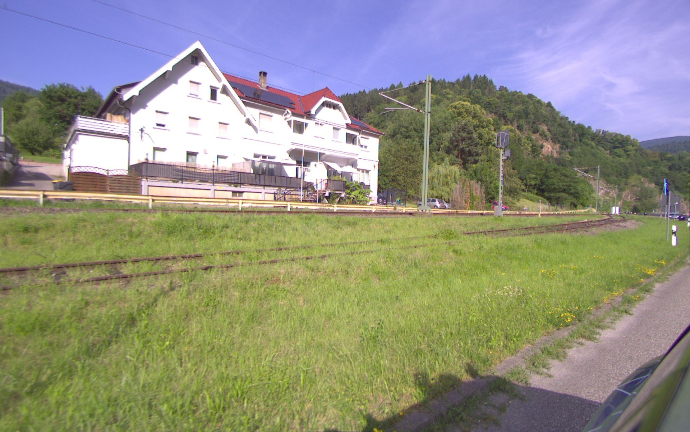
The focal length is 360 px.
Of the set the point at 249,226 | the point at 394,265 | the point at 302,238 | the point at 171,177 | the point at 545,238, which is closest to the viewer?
the point at 394,265

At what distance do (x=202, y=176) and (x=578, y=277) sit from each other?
76.5 ft

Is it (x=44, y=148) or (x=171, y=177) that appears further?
(x=44, y=148)

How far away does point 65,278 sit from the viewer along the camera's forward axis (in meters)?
4.74

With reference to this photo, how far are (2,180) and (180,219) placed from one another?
99.2ft

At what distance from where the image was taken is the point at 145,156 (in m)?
25.6

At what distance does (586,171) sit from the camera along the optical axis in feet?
185

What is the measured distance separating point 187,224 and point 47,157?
6815cm

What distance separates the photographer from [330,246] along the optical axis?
9629 mm

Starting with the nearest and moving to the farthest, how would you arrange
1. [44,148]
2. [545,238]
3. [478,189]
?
[545,238] → [478,189] → [44,148]

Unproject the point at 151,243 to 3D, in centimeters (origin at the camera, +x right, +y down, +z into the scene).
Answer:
(-469, 75, 887)

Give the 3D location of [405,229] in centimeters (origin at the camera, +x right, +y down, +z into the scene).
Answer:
(263, 69, 1435)

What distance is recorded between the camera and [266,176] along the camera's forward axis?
2859cm

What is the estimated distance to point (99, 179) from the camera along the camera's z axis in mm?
21326

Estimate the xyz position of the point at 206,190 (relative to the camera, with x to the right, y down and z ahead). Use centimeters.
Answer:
(-958, -148, 2550)

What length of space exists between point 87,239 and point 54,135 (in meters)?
78.5

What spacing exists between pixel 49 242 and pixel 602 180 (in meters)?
66.9

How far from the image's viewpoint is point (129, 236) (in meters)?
8.93

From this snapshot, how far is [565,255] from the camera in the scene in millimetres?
10610

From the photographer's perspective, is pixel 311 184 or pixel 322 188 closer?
pixel 311 184

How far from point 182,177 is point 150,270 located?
20512 millimetres

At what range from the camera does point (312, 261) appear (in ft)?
20.5

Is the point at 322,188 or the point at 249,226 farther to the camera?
the point at 322,188
